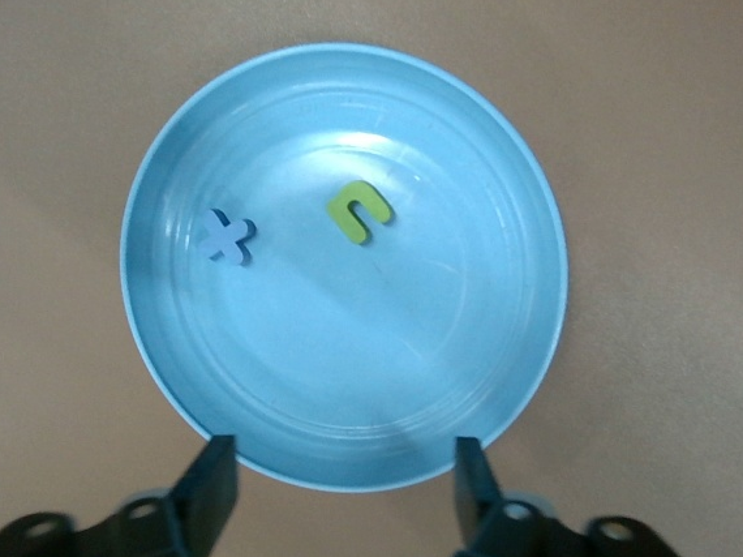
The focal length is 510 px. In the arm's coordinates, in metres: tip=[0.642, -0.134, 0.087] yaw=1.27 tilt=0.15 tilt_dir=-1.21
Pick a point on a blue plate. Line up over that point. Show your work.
Blue plate: pixel (347, 356)
Going straight down, the gripper lands at: (375, 379)
Gap right in the picture ≈ -0.014 m
Gap up in the picture ≈ 0.011 m
Picture right, in the arm's axes = (cos(yaw), sin(yaw)) = (cos(1.27), sin(1.27)) = (0.296, 0.955)
Picture up, in the arm's axes = (-sin(yaw), cos(yaw)) = (-0.955, 0.296)
Move = gap right × picture right + gap up × picture up = -0.014 × (0.296, 0.955) + 0.011 × (-0.955, 0.296) = (-0.015, -0.010) m
Goal = tip + move = (0.642, -0.134) + (-0.015, -0.010) = (0.627, -0.144) m
Length of the move = √((-0.015)² + (-0.010)²) = 0.018 m
Lined up before the move (within 0.02 m)? 0.018 < 0.02, so yes
